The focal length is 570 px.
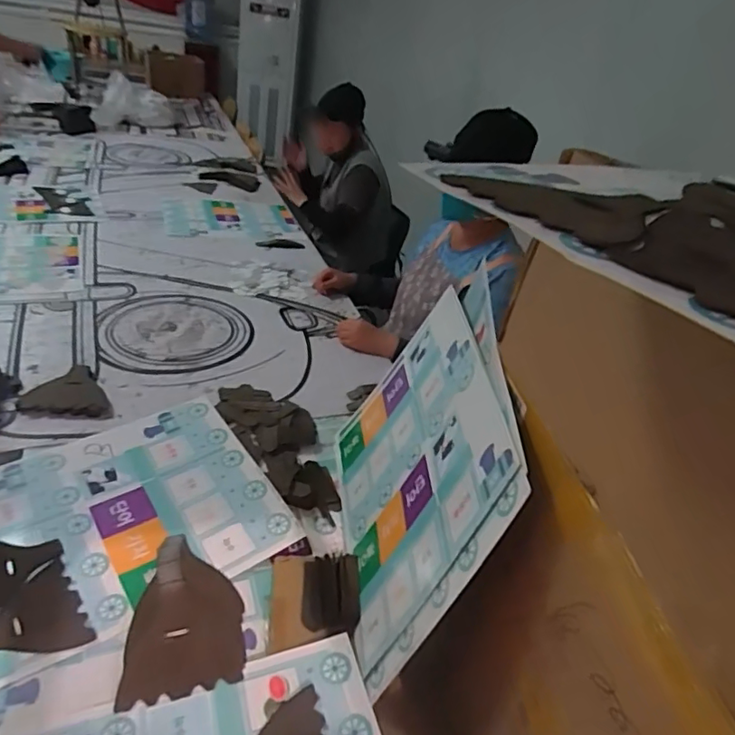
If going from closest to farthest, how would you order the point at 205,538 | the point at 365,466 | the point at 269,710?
the point at 269,710 → the point at 205,538 → the point at 365,466

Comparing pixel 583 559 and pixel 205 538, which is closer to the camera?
pixel 583 559

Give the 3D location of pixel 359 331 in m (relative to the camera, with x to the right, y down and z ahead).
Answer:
(-0.019, -0.089, 1.415)

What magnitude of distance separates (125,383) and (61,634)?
557mm

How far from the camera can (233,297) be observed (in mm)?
1563

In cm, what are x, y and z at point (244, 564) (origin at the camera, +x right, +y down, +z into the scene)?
(-18.0, 28.8, 83.4)

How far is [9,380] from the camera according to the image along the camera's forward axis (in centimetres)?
109.8

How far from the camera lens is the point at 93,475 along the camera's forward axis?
3.057ft

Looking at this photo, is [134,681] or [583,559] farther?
[134,681]

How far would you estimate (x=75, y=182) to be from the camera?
2.17 metres

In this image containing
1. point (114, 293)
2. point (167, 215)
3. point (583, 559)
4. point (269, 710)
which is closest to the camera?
point (583, 559)

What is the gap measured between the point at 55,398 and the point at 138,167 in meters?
1.75

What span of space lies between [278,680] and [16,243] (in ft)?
4.96

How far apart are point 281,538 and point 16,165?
2086 millimetres

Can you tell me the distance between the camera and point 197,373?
1.22 meters

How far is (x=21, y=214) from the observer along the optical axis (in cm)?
183.7

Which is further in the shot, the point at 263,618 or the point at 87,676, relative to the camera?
the point at 263,618

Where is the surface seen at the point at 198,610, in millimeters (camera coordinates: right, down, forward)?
(-219, 315, 737)

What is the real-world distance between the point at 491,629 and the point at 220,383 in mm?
768

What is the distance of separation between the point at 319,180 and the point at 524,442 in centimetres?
208.5

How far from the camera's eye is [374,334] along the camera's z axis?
1.41 m

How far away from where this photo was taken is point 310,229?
236.2cm

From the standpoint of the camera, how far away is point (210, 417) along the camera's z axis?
1061 millimetres
